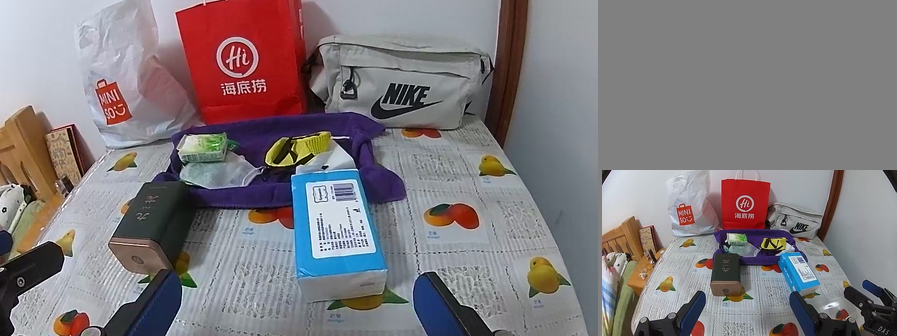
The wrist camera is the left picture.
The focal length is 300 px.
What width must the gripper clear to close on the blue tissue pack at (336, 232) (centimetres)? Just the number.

8.7

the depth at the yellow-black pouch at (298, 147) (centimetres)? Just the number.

47.0

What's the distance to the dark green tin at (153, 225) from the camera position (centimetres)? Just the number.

33.4

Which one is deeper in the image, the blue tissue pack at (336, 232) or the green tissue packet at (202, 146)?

green tissue packet

